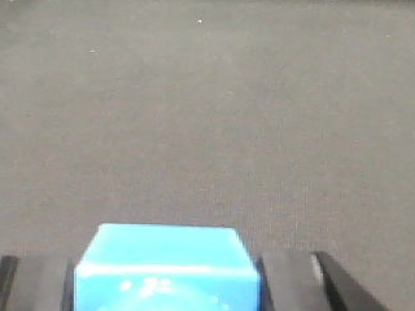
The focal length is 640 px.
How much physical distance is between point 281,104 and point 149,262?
0.677 meters

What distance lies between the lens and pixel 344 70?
83.4cm

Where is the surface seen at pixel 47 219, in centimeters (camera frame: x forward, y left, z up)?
(61.8, 15.5, -6.2)

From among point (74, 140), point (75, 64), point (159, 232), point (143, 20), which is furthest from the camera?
point (143, 20)

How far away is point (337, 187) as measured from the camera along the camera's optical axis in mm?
659

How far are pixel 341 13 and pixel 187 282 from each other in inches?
35.73

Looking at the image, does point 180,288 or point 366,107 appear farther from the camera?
point 366,107

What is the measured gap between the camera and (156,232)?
0.123 metres

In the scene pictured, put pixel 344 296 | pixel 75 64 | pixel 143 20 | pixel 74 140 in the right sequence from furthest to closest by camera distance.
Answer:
1. pixel 143 20
2. pixel 75 64
3. pixel 74 140
4. pixel 344 296

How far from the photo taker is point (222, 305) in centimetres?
10.4

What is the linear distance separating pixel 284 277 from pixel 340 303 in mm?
11

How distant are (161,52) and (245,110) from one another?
179 mm

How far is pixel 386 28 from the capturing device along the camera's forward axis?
92.0cm

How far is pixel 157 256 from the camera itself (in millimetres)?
111

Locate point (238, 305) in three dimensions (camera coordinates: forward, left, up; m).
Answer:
(0.105, -0.005, -0.024)

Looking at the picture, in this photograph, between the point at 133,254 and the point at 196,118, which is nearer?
the point at 133,254

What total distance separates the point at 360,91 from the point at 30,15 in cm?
50.2

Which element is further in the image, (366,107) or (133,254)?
(366,107)

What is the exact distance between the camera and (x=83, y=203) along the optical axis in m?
0.636

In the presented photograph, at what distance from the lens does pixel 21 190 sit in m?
0.650

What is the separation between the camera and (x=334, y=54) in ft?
2.844

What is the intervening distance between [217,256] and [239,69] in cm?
74.0

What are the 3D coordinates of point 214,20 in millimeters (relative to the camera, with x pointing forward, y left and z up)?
(950, -11, 202)
